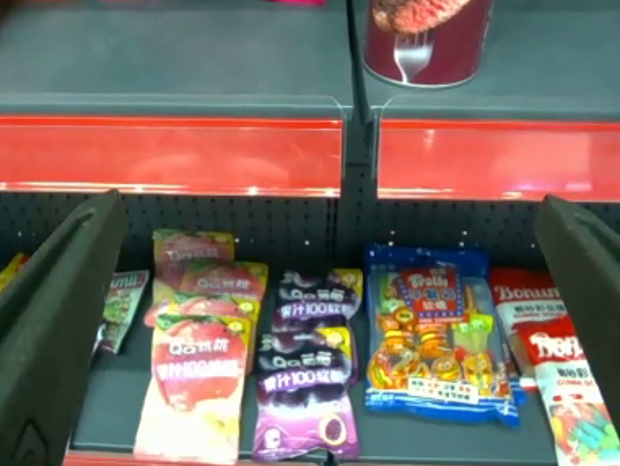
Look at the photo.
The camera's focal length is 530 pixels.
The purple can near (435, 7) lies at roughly 10.2 inches from the camera.
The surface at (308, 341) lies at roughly 25.2 inches from the camera.
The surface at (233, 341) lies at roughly 24.0 inches from the camera.
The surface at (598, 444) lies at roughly 21.8 inches from the camera.
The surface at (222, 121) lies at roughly 10.5 inches from the camera.
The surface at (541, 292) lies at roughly 27.2 inches from the camera.
